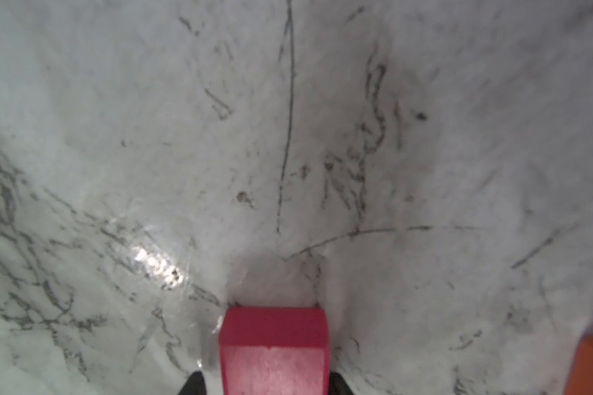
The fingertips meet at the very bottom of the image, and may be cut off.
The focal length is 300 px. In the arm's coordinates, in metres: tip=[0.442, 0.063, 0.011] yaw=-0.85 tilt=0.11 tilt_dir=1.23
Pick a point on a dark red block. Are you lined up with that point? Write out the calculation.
Dark red block: pixel (272, 341)
Going straight down, the gripper lands at: (260, 393)
Offset right in the image ≈ 0.003 m
Offset up in the image ≈ 0.025 m
Image right, in the arm's axes = (cos(yaw), sin(yaw)) = (cos(-0.85), sin(-0.85)) = (0.660, -0.751)
Image up, in the arm's axes = (-sin(yaw), cos(yaw)) = (0.751, 0.660)
Move = offset right × image right + offset up × image up = 0.003 × (0.660, -0.751) + 0.025 × (0.751, 0.660) = (0.021, 0.014) m
Goal = tip + move = (0.442, 0.063) + (0.021, 0.014) = (0.463, 0.077) m
Distance to move = √(0.021² + 0.014²) = 0.025 m
Lined up (within 0.02 m)? 0.025 ≥ 0.02, so no
